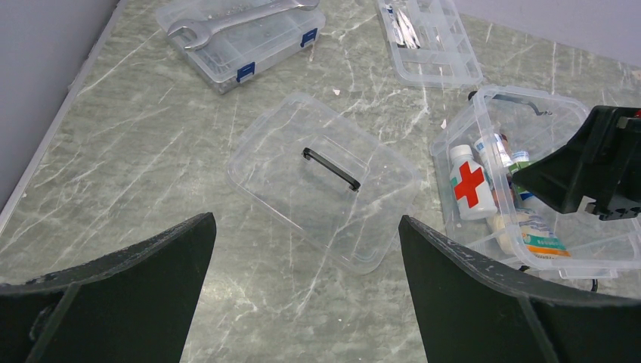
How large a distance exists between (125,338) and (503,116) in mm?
493

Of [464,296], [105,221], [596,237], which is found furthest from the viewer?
[596,237]

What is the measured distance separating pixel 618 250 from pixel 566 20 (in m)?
0.510

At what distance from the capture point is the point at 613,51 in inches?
27.13

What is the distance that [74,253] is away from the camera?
32.9cm

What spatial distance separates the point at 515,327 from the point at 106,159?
42.6 cm

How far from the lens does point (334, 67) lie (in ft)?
1.669

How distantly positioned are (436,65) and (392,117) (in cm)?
14.5

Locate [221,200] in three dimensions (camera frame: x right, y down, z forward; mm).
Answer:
(-115, 19, 385)

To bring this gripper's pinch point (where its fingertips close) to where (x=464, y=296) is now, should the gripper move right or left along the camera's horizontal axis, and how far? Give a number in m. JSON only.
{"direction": "right", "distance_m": 0.044}

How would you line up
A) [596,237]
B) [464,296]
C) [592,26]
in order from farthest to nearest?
1. [592,26]
2. [596,237]
3. [464,296]

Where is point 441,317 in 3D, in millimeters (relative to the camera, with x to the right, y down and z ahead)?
(37, 41, 99)

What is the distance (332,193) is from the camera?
1.378ft

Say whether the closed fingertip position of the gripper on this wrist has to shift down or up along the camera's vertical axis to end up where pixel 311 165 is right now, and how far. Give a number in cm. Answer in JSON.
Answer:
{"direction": "up", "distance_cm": 4.1}

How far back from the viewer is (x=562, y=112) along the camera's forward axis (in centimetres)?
42.0

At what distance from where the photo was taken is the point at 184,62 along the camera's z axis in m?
0.451

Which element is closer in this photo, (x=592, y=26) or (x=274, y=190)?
(x=274, y=190)

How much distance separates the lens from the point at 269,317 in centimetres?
34.6

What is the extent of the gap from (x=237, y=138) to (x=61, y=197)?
7.92 inches

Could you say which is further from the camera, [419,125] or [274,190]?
[419,125]

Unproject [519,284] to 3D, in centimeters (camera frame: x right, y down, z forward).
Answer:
(4.6, 2.3, 7.4)

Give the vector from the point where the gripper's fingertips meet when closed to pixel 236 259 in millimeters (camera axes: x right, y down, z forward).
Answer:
(-86, 67, 213)

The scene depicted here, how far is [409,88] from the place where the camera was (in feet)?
1.727

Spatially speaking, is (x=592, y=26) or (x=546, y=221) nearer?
(x=546, y=221)

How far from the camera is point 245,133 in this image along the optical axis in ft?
1.397

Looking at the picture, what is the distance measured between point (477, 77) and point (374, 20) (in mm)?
206

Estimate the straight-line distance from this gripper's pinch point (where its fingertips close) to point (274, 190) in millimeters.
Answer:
260
